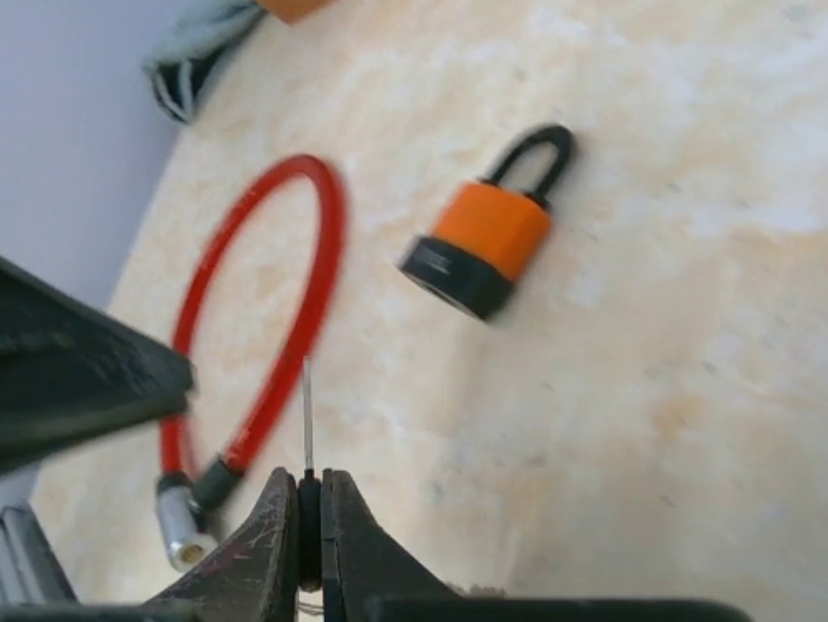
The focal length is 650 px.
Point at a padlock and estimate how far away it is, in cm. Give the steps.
Pixel: (483, 241)
Edge pixels: (463, 187), (542, 239)
Size in pixels = √((542 − 463)² + (239 − 187)²) = 95 px
Real size ≈ 3.4 cm
Distance = focal length × real size ÷ size in pixels = 650 × 3.4 ÷ 95 = 23.3 cm
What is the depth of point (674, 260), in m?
0.18
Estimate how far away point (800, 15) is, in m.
0.18
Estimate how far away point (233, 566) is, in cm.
8.9
